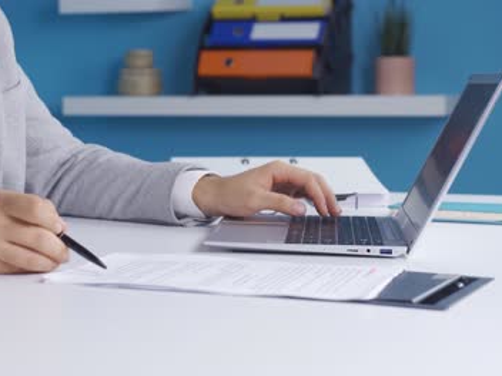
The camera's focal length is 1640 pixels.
Looking through the camera, the laptop keyboard is about 1.73 metres away.
Taking depth into account, the white paper document at pixel <233, 277> and the gray blazer sleeve at pixel <93, 174> are 0.51 metres apart.
The maximum extent of the white paper document at pixel <233, 277> is roughly 0.32 metres.
